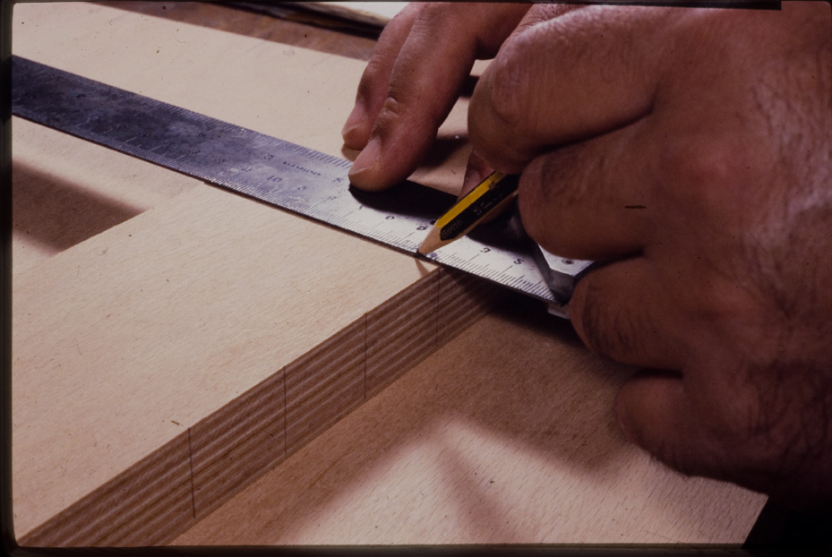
- Say how far the yellow pencil at pixel (471, 210) is from the steel ruler at pixel (280, 177). Answer in m. Leave out the unit.
= 0.086
- Where along the depth axis is the yellow pencil at pixel (471, 210), counting from the camera? Answer in m. Leave out the unit.
= 0.351
- Determine whether pixel (775, 107) or the steel ruler at pixel (280, 177) is closer to the camera.
= pixel (775, 107)
- I'd like the distance from the camera to pixel (787, 353). Answer in m. Leave out the unit.
= 0.283
- In this photo, does pixel (524, 343) lie less than 0.63m from the point the shot was taken from?
= yes
- camera to pixel (550, 56) distance pls
Answer in m. Leave out the unit.
= 0.295
